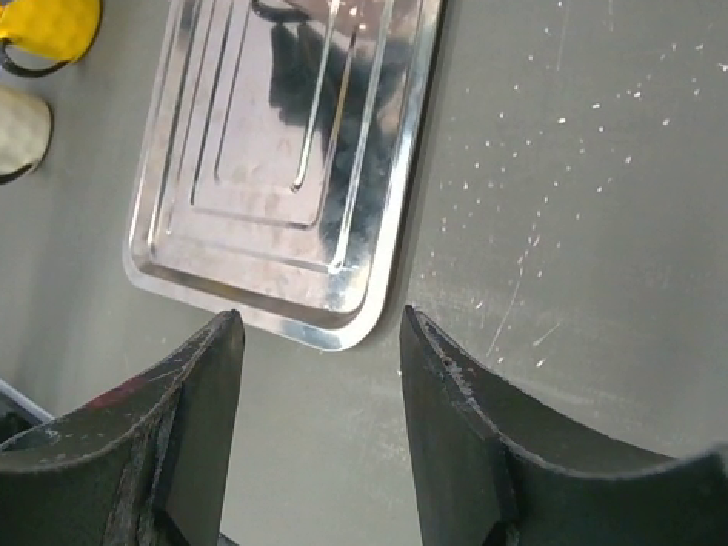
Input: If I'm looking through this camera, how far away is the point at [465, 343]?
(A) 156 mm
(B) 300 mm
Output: (B) 300 mm
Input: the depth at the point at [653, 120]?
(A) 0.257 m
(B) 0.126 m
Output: (A) 0.257 m
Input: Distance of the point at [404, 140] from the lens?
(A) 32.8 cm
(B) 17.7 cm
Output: (A) 32.8 cm
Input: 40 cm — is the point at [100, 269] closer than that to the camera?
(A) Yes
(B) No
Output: (B) No
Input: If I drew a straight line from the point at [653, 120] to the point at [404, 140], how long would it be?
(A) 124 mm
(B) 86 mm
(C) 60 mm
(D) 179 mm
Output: (A) 124 mm
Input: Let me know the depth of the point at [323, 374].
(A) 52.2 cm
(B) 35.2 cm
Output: (B) 35.2 cm
